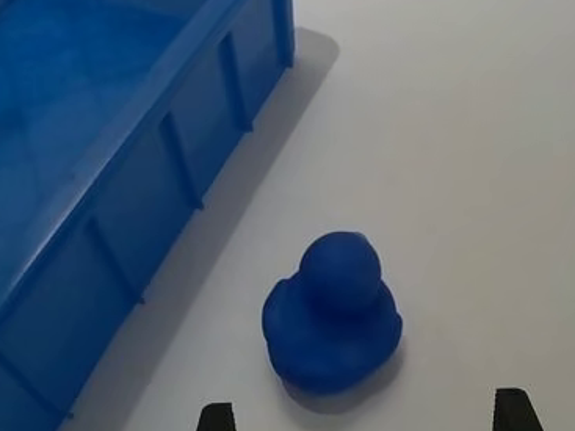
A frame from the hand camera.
- The small blue duck-shaped toy width? A rough figure will do.
- 4 cm
